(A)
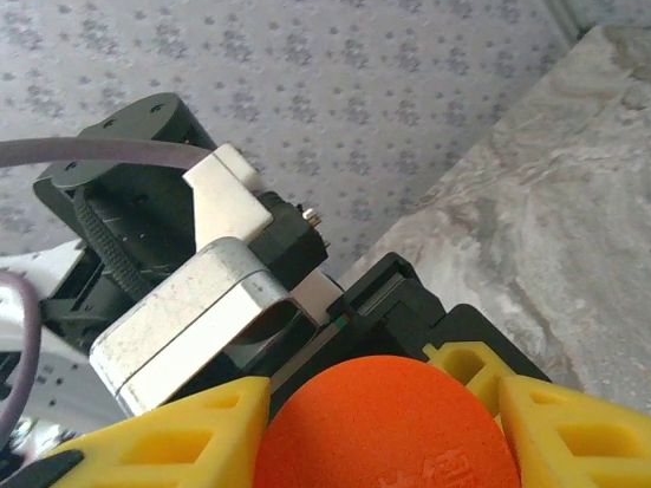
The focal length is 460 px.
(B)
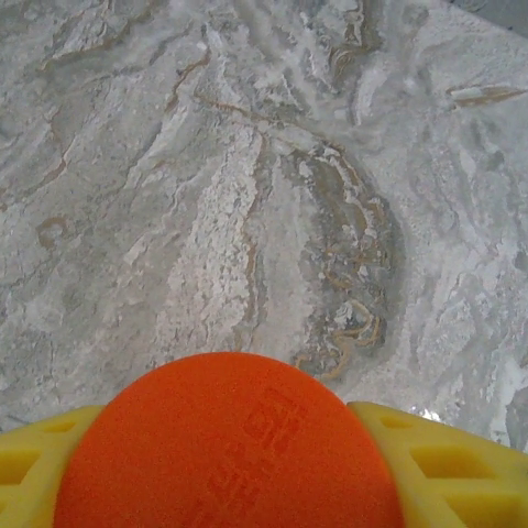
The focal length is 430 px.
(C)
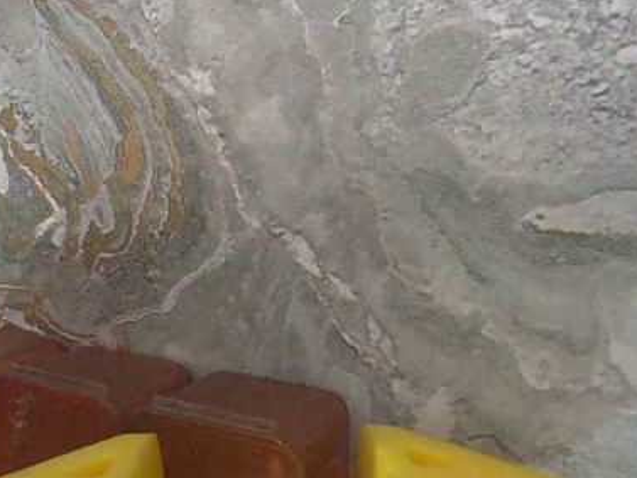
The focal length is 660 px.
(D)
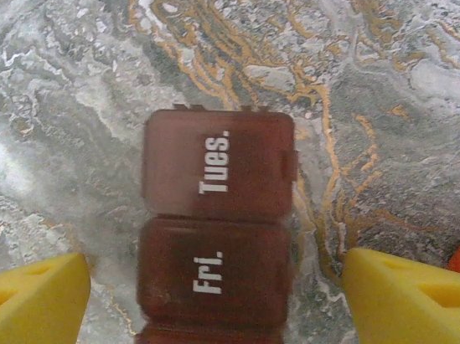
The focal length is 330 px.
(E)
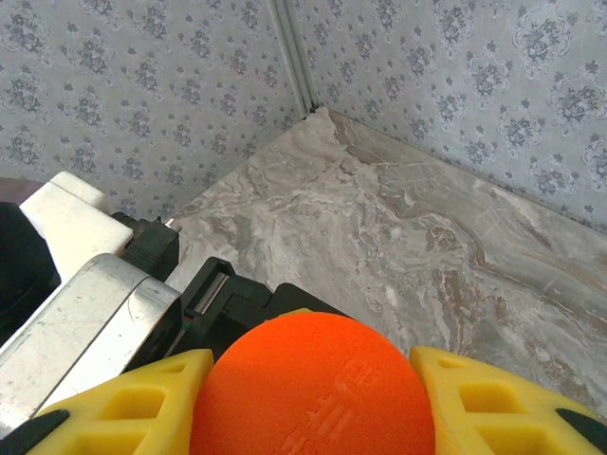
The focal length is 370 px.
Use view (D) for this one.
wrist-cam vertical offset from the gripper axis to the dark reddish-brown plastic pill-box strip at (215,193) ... up 22 mm
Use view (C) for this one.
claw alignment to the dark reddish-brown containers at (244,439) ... left 2 mm; up 7 mm
